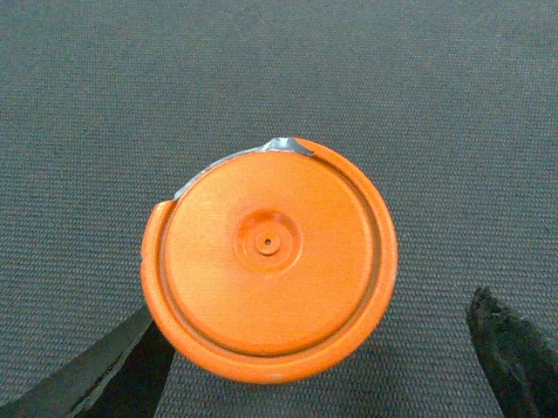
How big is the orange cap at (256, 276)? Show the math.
Physical size ≈ 5.1 cm
Endpoints: (169, 341), (376, 189)
Size in pixels = √((376 − 169)² + (341 − 189)²) = 257 px
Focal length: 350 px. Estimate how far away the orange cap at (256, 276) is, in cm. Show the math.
Depth = focal length × physical size ÷ size in pixels = 350 × 5.1 ÷ 257 = 6.9 cm
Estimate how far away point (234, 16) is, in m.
0.22
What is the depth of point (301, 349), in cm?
6.5
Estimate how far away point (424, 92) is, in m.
0.19
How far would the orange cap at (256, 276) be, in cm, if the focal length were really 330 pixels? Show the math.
Depth = focal length × physical size ÷ size in pixels = 330 × 5.1 ÷ 257 = 6.5 cm
